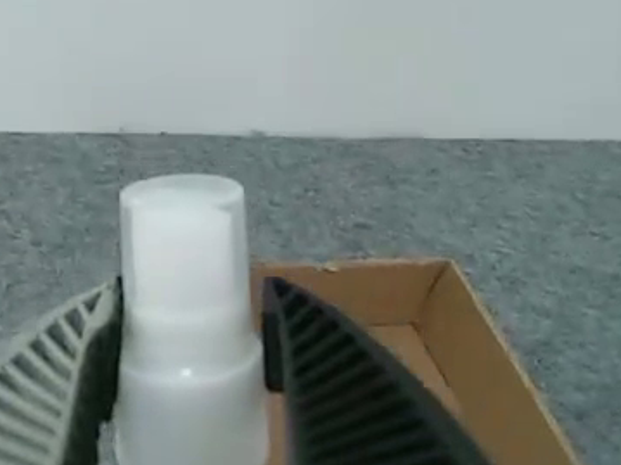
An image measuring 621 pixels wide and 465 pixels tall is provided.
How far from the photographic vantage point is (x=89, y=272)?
0.39 metres

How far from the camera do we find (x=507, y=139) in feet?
2.01

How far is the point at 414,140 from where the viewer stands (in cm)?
55.1

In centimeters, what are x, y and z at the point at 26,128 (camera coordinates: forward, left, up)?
(49.0, 18.5, 6.7)

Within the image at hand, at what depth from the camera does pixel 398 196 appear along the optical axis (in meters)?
0.50

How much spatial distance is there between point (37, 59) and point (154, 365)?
15.14 inches

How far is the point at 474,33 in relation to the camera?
52.9cm

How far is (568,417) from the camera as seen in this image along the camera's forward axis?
399mm

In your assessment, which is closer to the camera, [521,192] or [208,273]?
[208,273]

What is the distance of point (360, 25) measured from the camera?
0.50 m

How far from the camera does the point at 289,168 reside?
500 millimetres

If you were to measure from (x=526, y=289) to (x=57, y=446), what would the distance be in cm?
40.1

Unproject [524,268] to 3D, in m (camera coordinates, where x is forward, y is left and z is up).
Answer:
(0.473, -0.124, -0.020)

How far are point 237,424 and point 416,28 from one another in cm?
42.8

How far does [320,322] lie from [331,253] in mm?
336

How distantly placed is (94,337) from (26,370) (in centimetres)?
1.1

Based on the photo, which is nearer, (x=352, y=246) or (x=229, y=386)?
(x=229, y=386)

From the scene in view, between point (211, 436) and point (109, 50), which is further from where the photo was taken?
point (109, 50)

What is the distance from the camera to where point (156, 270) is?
118 mm

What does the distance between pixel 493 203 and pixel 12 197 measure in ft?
0.97

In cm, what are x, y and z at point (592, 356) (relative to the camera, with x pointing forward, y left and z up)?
(43.1, -14.5, -6.4)
